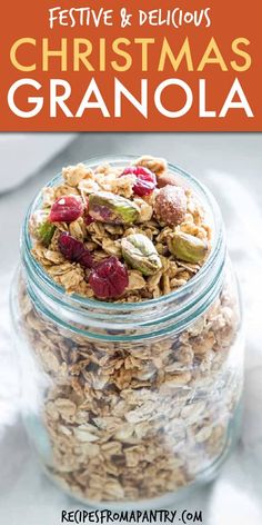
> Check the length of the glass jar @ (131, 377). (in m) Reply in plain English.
Looks like 0.134 meters.
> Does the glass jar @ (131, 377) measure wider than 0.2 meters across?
No
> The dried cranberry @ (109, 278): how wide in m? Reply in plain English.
Maybe 0.014 meters.
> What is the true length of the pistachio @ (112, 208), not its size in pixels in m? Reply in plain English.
0.019 meters or so.
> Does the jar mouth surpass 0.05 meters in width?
Yes
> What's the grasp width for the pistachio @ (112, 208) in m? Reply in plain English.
About 0.010 meters across.
